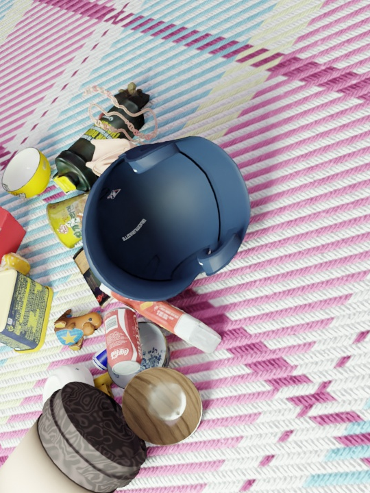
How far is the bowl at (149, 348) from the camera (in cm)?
100.8
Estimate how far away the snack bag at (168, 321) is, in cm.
101.5
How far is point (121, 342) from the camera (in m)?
0.957
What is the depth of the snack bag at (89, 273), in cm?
118.1
